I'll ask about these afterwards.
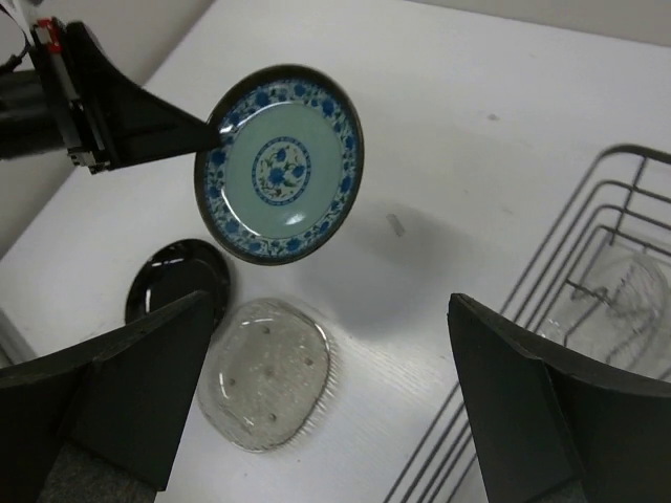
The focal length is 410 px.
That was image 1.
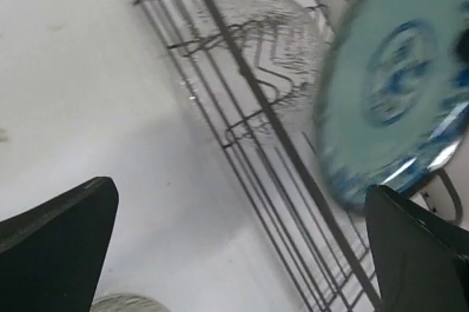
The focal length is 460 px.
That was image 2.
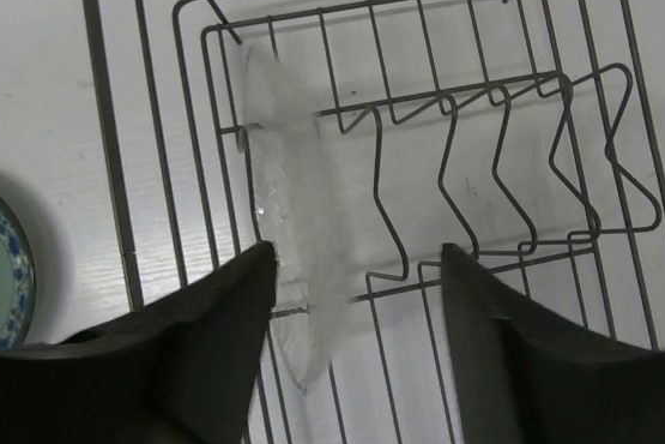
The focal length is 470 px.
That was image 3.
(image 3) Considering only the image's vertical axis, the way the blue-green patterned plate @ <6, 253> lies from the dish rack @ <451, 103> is down.
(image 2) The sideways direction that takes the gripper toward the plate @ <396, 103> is right.
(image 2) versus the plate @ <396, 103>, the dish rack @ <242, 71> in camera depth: farther
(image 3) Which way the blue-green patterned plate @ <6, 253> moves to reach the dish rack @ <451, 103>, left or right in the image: right.
